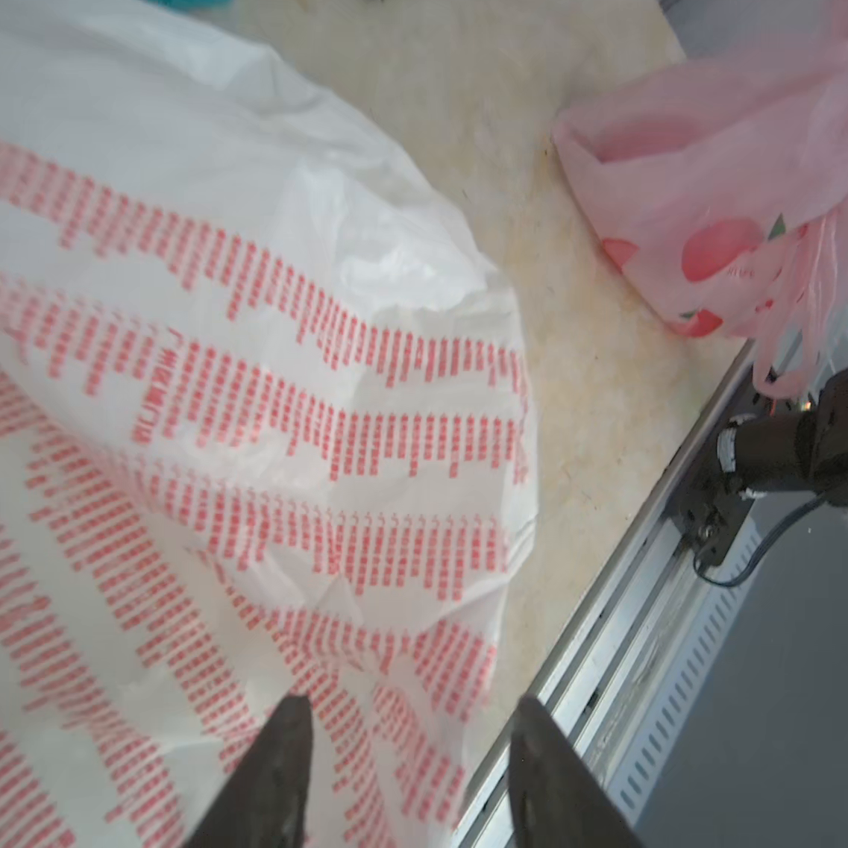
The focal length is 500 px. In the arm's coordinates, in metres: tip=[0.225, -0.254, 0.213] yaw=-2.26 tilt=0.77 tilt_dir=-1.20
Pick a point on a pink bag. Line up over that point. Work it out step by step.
Pink bag: pixel (739, 178)
Where the gripper would land: (240, 587)
Offset right in the image ≈ 0.277 m
Offset up in the image ≈ 0.233 m
Image right, in the arm's axes = (cos(yaw), sin(yaw)) = (cos(-2.26), sin(-2.26)) = (-0.636, -0.772)
Image up, in the arm's axes = (-sin(yaw), cos(yaw)) = (0.772, -0.636)
Move = offset right · image right + offset up · image up = 0.277 · (-0.636, -0.772) + 0.233 · (0.772, -0.636) = (0.004, -0.362) m
New position = tip + move = (0.225, -0.254) + (0.004, -0.362) = (0.229, -0.616) m
Length of the move = √(0.004² + (-0.362)²) = 0.362 m
Already lined up (within 0.02 m)? 0.362 ≥ 0.02, so no
